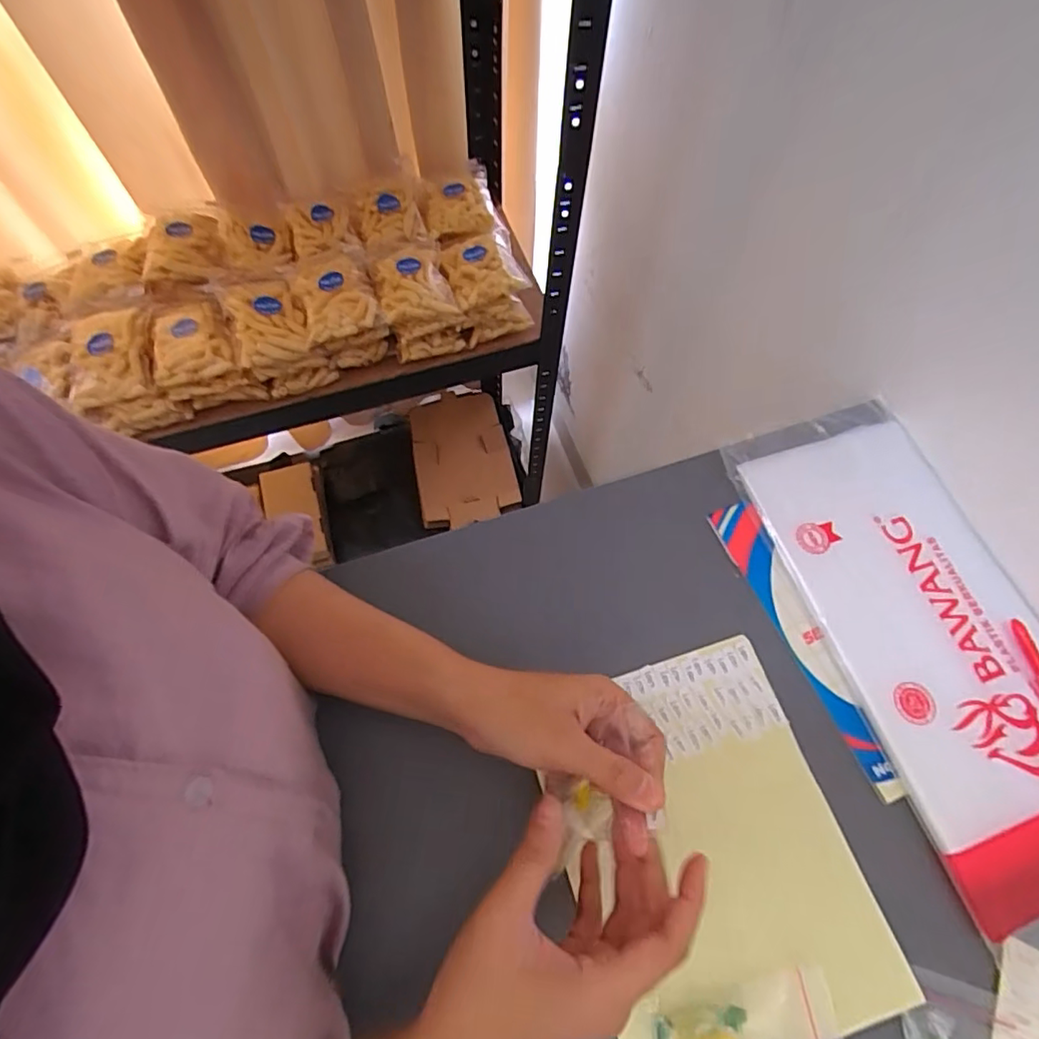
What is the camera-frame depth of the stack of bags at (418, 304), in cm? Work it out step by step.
Edges: (400, 248), (437, 356)
True size across the view ≈ 14.0 cm
Size in the image = √((437 - 400)² + (356 - 248)²) = 114 px
Focal length ≈ 560 px
Distance = focal length × true size / size in the image = 560 × 14.0 / 114 = 68.8 cm
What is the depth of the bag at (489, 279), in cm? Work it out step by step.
Edges: (453, 242), (485, 310)
True size across the view ≈ 9.1 cm
Size in the image = √((485 - 453)² + (310 - 242)²) = 75 px
Distance = focal length × true size / size in the image = 560 × 9.1 / 75 = 67.9 cm
